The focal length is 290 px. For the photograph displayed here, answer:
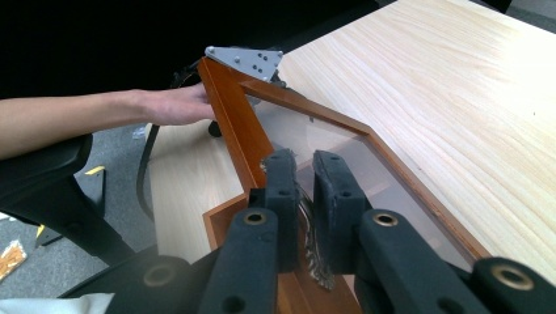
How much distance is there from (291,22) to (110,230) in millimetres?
636

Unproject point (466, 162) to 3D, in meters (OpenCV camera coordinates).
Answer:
(0.209, 0.006, 0.312)

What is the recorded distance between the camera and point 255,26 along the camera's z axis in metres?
0.71

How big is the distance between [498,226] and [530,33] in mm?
312

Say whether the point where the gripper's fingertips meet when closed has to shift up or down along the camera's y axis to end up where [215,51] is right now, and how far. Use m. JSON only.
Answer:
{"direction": "up", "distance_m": 0.117}

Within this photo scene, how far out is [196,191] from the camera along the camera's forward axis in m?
0.39

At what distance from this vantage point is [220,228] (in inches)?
11.81

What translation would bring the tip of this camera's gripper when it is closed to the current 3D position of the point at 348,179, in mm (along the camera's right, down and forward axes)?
(12, -2, -27)

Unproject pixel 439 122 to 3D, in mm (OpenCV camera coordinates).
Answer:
(203, -44, 352)

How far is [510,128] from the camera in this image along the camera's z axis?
0.32m

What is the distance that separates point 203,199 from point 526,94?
0.42 metres

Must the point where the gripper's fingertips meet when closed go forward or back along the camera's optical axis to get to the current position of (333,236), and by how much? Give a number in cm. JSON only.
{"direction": "back", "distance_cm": 3.2}

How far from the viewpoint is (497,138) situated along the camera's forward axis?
319 mm

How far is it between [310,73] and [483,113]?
25.1cm

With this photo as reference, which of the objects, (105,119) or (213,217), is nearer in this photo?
(213,217)

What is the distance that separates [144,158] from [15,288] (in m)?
1.29

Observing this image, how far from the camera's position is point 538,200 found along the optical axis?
0.27 meters

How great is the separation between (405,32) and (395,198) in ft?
1.12

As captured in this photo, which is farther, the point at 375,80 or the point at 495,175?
the point at 375,80

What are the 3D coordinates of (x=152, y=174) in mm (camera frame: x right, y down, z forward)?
(-190, 26, 435)

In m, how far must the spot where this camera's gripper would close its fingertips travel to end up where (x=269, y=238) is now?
0.05

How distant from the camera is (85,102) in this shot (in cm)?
35.6

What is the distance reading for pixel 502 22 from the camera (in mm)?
426

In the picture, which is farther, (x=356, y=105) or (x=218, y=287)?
(x=356, y=105)

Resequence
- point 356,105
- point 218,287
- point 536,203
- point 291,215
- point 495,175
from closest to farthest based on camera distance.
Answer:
1. point 218,287
2. point 291,215
3. point 536,203
4. point 495,175
5. point 356,105

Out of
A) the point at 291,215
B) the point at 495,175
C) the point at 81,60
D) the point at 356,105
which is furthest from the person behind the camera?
the point at 81,60

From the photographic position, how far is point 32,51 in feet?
1.73
